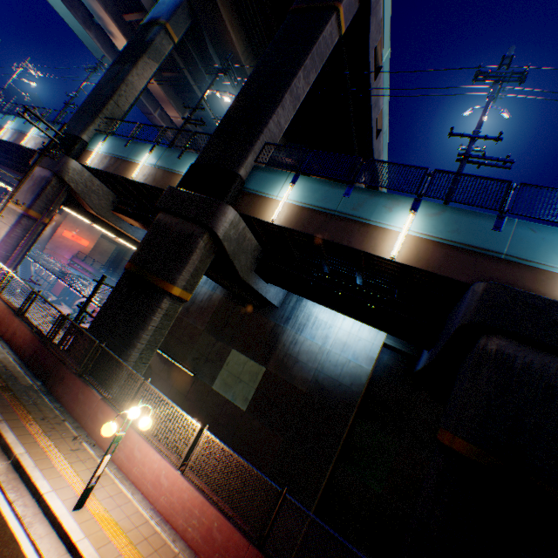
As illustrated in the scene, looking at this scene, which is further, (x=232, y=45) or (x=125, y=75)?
(x=232, y=45)

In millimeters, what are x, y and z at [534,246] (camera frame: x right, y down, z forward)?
(7648, -981, 8367)

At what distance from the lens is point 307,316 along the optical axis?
1916cm

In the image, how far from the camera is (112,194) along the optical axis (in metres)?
21.2

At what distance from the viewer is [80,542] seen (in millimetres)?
5406

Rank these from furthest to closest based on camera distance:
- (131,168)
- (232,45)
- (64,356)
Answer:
(232,45) → (131,168) → (64,356)

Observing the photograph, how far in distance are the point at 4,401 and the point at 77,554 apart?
5203 mm

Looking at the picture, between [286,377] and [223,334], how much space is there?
5.75m

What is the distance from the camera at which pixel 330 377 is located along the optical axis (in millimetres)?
17281

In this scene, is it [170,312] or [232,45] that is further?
[232,45]

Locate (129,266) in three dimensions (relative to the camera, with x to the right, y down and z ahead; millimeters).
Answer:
(-6833, -578, 12750)

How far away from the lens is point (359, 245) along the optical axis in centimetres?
1024

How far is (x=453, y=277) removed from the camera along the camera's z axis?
8.82 meters

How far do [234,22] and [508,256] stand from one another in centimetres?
2584

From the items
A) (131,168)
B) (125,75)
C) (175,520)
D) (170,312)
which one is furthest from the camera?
(125,75)

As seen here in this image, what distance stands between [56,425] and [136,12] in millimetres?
33564

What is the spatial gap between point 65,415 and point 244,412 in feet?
37.3

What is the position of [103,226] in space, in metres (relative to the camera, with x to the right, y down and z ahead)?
(-14.37, -4.32, 22.83)

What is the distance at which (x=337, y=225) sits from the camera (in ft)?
35.6

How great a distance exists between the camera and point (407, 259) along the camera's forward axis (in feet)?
31.2

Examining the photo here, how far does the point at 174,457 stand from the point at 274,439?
37.2 feet

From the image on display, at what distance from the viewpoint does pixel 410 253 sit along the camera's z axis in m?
9.54

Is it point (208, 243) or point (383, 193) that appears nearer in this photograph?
point (383, 193)
